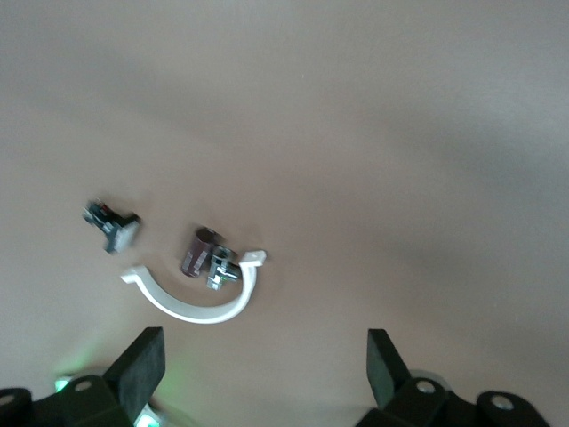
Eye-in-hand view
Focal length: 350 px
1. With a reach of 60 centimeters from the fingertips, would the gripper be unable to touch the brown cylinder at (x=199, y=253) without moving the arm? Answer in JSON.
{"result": false}
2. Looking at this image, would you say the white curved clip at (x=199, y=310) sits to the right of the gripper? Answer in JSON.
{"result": false}
